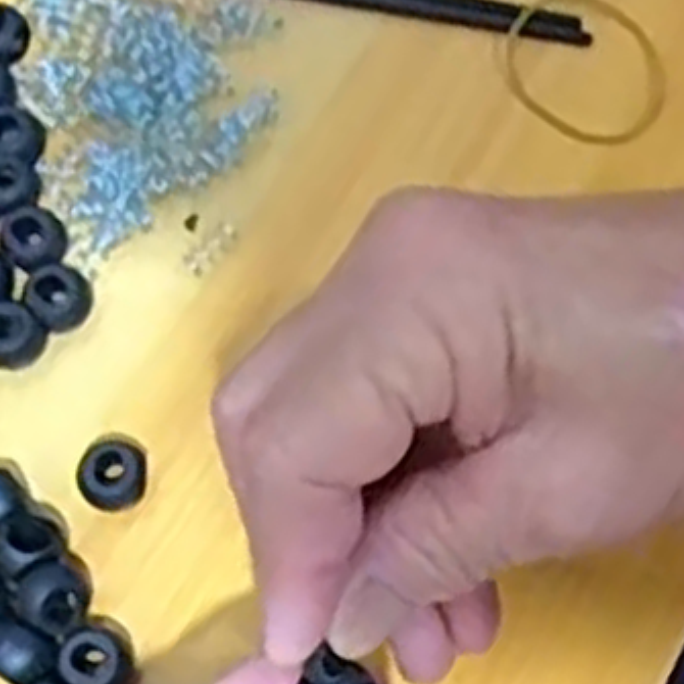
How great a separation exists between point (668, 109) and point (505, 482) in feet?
0.606

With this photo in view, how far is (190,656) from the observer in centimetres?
33.3

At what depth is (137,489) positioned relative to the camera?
34.6cm

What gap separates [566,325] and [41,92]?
8.48 inches

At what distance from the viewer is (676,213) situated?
9.84 inches

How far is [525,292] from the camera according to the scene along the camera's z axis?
0.237m

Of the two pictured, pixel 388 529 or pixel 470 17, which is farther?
pixel 470 17

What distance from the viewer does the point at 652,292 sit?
9.36 inches

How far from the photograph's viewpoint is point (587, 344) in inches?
9.31

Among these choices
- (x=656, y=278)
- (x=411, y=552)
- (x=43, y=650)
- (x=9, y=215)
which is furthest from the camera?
(x=9, y=215)

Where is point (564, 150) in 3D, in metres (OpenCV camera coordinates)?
(0.063, -0.054, 0.390)

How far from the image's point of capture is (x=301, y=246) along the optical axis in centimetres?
38.0

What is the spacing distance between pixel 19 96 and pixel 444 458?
198 mm

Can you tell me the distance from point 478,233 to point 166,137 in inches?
6.73

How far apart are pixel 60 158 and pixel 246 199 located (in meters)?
0.053

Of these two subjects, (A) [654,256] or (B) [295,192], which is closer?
(A) [654,256]

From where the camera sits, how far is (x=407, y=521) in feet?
0.866

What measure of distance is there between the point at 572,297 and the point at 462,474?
0.141ft

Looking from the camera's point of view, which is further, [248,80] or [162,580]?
[248,80]

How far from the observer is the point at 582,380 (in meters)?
0.237

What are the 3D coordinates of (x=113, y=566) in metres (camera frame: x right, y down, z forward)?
(-0.058, 0.057, 0.347)

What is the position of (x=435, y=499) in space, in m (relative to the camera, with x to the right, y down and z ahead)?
(0.018, 0.030, 0.262)

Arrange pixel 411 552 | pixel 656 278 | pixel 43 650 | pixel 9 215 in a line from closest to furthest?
pixel 656 278
pixel 411 552
pixel 43 650
pixel 9 215
